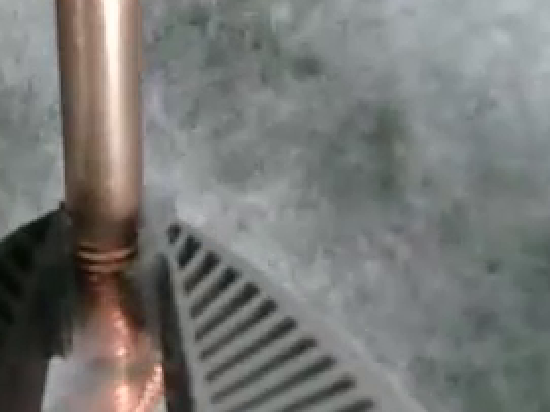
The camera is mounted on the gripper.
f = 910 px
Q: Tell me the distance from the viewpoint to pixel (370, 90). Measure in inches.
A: approx. 5.9in
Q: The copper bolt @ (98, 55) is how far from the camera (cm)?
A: approx. 10.1cm
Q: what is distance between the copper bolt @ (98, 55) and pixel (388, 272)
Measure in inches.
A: approx. 2.9in
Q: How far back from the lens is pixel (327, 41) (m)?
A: approx. 0.146m
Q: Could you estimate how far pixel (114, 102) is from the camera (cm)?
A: approx. 10.4cm
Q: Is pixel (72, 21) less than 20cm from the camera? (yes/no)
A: yes
